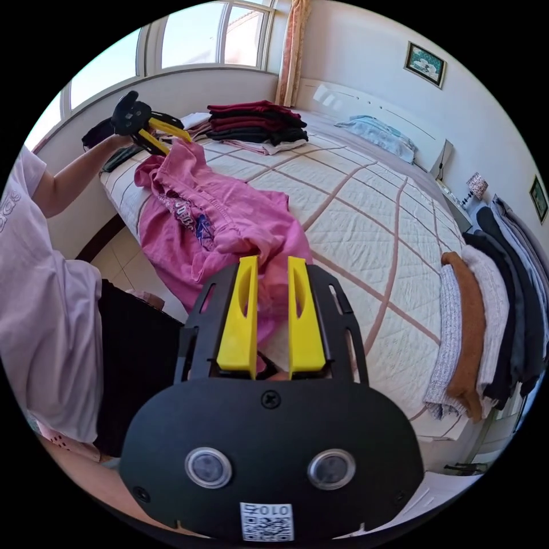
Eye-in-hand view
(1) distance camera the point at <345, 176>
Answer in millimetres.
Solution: ~397mm
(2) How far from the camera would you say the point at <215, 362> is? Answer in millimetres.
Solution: ~62mm
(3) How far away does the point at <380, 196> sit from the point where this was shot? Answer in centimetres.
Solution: ~37.7cm
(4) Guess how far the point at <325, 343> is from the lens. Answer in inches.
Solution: ~2.6in
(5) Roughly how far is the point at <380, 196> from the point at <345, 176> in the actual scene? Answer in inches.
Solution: ~4.7in
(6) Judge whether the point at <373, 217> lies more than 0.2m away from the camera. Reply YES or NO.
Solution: YES
